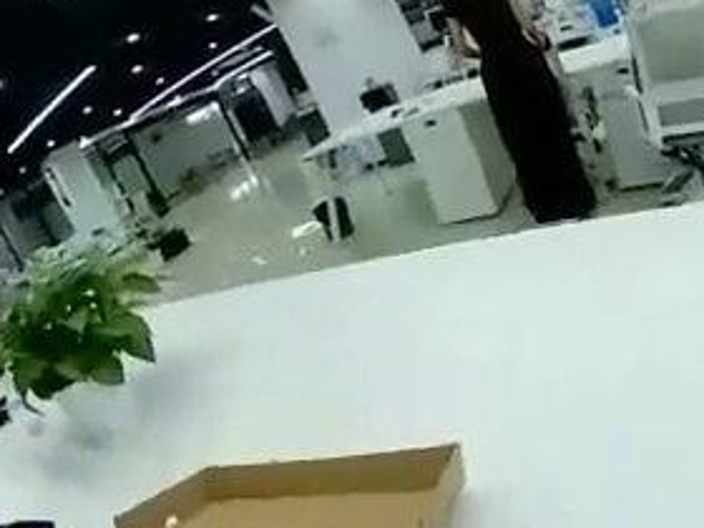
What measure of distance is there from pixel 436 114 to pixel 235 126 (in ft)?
10.698

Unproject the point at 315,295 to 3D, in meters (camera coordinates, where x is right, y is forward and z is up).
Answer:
(-0.076, 1.109, -0.066)

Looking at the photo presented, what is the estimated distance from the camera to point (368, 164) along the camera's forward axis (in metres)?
5.542

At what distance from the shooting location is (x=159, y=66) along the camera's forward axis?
17.513 ft

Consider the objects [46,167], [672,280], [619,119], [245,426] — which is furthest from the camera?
[46,167]

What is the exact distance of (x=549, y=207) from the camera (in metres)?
2.724

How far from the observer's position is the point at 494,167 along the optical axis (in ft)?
10.473

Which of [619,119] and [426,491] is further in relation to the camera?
[619,119]

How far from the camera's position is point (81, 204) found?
5.141 metres

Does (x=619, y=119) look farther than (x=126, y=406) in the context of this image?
Yes

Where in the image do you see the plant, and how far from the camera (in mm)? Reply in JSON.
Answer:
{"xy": [76, 318], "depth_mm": 763}

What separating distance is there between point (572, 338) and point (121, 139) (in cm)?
563.3

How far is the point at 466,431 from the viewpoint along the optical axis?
0.548 metres

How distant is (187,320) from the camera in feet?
4.365

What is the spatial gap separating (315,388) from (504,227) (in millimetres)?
2532

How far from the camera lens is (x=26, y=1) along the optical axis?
287.4 centimetres

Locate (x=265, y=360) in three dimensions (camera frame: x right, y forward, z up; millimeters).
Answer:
(-153, 919, -172)

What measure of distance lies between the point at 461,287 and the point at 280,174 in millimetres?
4899
